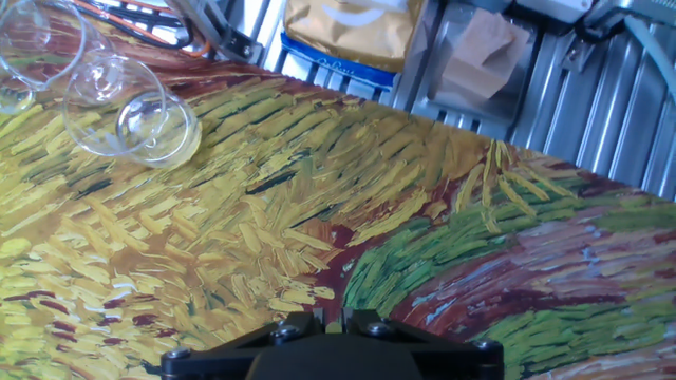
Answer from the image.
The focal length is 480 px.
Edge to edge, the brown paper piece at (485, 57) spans 60 millimeters.
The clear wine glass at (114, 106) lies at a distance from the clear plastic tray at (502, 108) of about 433 millimeters.
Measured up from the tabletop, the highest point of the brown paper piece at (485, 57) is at 105 millimeters.
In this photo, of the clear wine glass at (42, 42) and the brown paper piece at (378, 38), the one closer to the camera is the brown paper piece.
